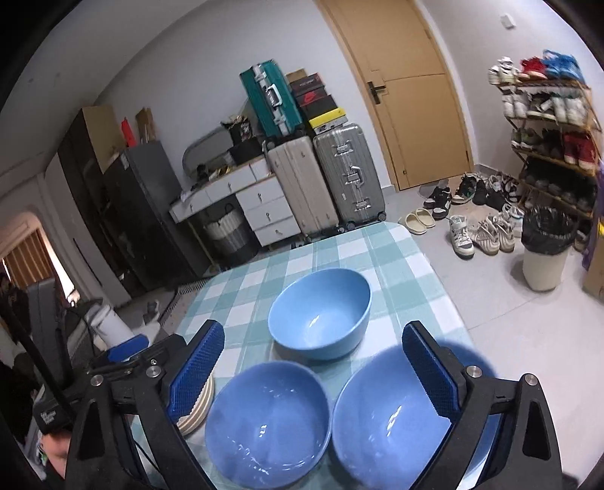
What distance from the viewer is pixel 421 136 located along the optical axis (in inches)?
68.25

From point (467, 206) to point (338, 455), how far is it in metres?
1.73

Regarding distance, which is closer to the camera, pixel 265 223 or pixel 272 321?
pixel 272 321

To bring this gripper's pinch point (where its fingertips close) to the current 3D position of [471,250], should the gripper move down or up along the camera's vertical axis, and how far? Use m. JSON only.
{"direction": "up", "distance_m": 0.088}

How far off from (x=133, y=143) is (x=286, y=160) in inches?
65.81

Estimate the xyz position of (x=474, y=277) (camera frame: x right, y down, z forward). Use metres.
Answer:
(0.753, 0.079, 0.887)

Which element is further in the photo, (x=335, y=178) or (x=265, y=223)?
(x=265, y=223)

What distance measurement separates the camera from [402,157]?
186.1cm

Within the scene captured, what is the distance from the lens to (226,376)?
392 mm

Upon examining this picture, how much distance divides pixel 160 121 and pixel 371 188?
7.159ft

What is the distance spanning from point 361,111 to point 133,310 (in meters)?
3.20

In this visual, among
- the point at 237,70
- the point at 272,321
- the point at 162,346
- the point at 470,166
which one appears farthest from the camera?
the point at 470,166

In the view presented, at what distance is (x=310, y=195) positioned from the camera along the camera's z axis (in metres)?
1.60

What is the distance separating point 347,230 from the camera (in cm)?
172.7

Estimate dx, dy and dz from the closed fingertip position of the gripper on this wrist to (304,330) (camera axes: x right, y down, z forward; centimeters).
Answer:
(-1.5, 9.1, 28.4)

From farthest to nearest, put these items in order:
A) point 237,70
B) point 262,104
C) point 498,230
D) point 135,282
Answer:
point 135,282 → point 237,70 → point 262,104 → point 498,230

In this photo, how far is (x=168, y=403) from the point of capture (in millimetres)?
58

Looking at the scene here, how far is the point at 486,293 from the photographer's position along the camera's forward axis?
0.79m

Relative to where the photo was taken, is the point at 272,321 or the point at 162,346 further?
the point at 272,321

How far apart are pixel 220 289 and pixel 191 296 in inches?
53.85

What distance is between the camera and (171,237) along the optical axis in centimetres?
180.0

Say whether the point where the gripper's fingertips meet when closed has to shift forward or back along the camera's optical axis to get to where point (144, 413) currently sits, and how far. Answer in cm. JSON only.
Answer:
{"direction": "back", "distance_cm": 8.3}

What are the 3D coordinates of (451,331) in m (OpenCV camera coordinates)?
(0.215, 0.109, 0.300)

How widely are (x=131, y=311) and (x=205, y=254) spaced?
127.7cm

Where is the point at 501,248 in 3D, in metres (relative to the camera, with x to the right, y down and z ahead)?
(0.977, -0.064, 0.902)

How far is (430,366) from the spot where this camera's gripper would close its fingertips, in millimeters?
69

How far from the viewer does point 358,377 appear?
0.23 meters
